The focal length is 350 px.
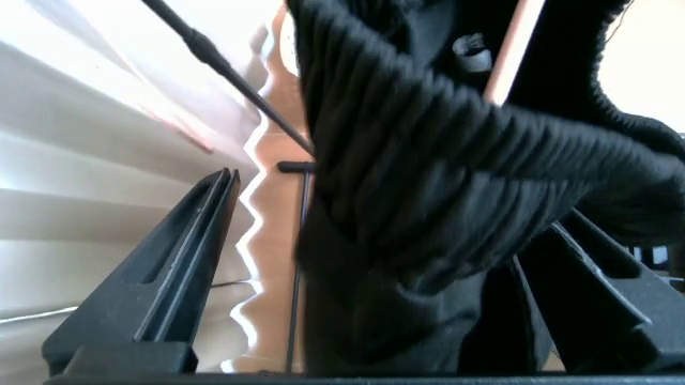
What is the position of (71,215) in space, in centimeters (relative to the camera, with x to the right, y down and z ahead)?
(-50.2, 4.2, 64.8)

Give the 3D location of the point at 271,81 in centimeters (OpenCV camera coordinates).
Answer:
(-25.0, -41.3, 128.9)

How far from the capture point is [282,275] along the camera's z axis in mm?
1303

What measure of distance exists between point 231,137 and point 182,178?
24.7 cm

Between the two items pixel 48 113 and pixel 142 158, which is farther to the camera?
pixel 142 158

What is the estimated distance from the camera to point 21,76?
1.798 feet

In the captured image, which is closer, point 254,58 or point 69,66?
point 69,66

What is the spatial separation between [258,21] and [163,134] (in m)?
0.550

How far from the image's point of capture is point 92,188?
0.683m

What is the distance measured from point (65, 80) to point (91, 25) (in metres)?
0.117

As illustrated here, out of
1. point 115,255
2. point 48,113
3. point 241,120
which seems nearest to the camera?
point 48,113

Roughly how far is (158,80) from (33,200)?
36.5 cm

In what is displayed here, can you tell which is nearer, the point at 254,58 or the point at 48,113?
the point at 48,113

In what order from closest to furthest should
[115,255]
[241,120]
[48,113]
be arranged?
[48,113] < [115,255] < [241,120]

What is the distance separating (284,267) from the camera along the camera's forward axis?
130.5 centimetres

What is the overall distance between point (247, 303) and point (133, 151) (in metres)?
0.715

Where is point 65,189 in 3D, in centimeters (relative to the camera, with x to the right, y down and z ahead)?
(-50.1, -0.6, 63.4)

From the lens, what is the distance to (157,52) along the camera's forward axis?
78.9 cm

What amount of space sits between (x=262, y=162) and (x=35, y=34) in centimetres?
83.6

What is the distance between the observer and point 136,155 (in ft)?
2.546

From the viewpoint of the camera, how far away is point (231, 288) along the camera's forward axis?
1.165 meters

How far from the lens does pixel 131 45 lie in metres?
0.721

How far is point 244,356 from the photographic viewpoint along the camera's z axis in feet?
4.206
